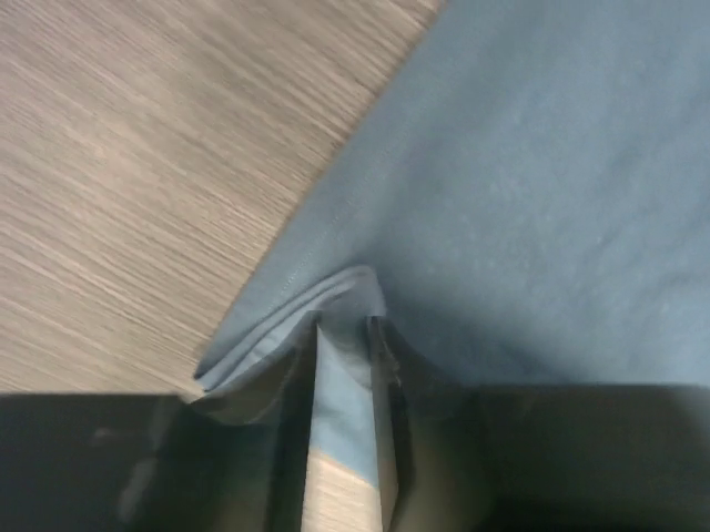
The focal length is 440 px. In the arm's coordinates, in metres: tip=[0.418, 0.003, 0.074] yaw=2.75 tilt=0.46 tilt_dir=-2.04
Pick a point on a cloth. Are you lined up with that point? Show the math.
Cloth: at (516, 196)
Where the gripper would land: (342, 257)
Offset right in the image: about 0.077 m
Offset up in the image: about 0.029 m
Image right, in the arm's axes = (cos(yaw), sin(yaw)) = (cos(2.75), sin(2.75)) = (-0.924, 0.382)
Image up, in the arm's axes = (-sin(yaw), cos(yaw)) = (-0.382, -0.924)
Move = offset right * image right + offset up * image up = 0.077 * (-0.924, 0.382) + 0.029 * (-0.382, -0.924) = (-0.082, 0.003) m
New position = tip + move = (0.418, 0.003) + (-0.082, 0.003) = (0.336, 0.006) m
Distance to move = sqrt((-0.082)^2 + 0.003^2) = 0.082 m
Lined up (within 0.02 m)? 0.082 >= 0.02, so no
